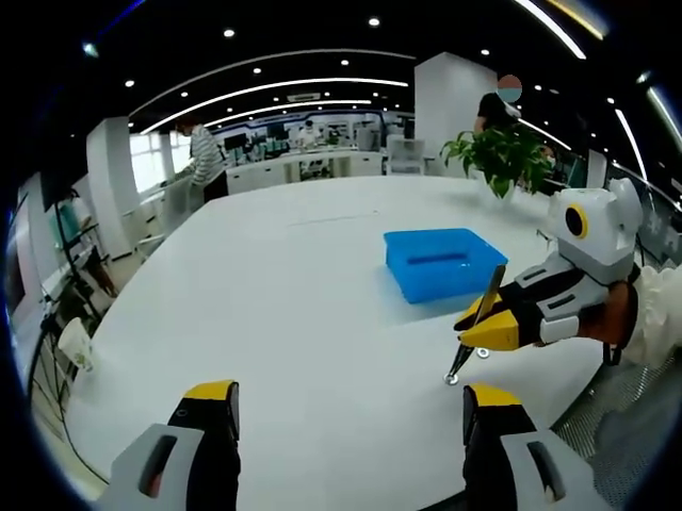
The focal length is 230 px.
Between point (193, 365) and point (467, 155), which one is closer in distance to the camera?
point (193, 365)

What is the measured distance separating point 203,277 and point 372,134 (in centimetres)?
329.2

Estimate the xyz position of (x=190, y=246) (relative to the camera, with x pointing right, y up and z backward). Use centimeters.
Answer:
(-43.1, 7.9, -47.4)

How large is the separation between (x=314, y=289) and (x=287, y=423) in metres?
0.192

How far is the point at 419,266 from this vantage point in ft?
1.167

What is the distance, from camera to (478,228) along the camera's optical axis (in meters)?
0.500

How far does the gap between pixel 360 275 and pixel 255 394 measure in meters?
0.226

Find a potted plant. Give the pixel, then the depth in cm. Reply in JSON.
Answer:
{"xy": [501, 154], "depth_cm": 47.5}

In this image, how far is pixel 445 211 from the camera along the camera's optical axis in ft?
1.957

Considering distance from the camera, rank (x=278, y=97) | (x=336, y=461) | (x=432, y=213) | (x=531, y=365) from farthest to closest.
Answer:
(x=278, y=97)
(x=432, y=213)
(x=531, y=365)
(x=336, y=461)

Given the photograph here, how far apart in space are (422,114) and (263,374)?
3.939 metres

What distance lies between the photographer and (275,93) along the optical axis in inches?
152.82

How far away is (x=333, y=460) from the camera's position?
13.5 cm

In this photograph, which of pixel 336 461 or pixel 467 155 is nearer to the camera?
pixel 336 461

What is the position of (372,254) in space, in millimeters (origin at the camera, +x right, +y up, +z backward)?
(32, 38, -393)

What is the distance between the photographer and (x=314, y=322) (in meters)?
0.266

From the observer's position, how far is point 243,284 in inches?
13.03

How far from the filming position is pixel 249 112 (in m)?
4.111

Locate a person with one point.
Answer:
(203,160)
